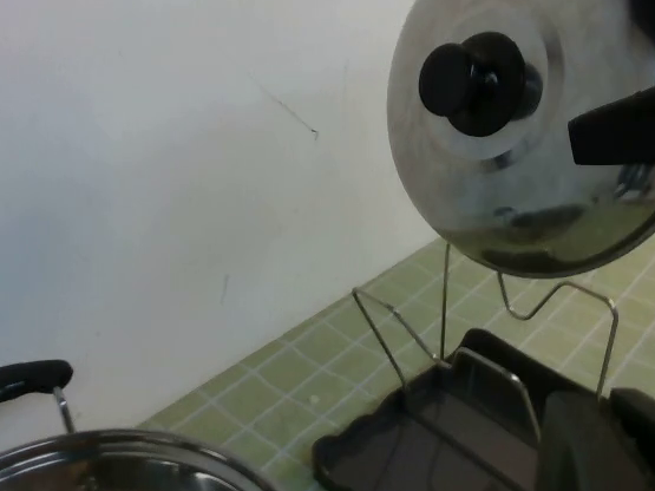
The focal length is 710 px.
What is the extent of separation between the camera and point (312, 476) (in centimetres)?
56.1

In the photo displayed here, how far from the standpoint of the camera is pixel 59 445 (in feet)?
1.243

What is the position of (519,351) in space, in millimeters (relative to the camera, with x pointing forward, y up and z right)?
(651, -96, 175)

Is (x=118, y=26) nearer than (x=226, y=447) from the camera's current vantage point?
Yes

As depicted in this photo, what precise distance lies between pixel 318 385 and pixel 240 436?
0.293 feet

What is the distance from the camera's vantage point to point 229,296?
0.584 m

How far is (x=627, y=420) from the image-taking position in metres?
0.099

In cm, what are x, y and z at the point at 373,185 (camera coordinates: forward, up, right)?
(66.5, 5.6, 4.3)

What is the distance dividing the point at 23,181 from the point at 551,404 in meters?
0.370

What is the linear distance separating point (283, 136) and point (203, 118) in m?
0.081

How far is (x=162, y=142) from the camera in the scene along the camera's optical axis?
47.3cm

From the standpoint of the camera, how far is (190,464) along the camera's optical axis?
0.401 metres

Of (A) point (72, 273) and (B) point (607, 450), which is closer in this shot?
(B) point (607, 450)

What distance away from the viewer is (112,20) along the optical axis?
1.322ft

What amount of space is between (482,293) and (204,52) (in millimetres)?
430

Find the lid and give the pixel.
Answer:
(534,188)

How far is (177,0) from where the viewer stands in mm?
428
